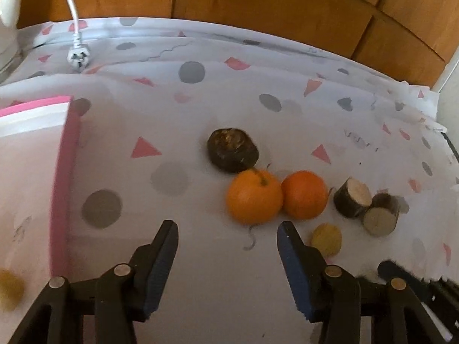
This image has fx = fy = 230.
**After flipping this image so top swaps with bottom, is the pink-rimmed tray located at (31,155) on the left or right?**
left

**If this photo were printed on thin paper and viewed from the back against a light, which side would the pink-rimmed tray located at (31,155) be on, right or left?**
right

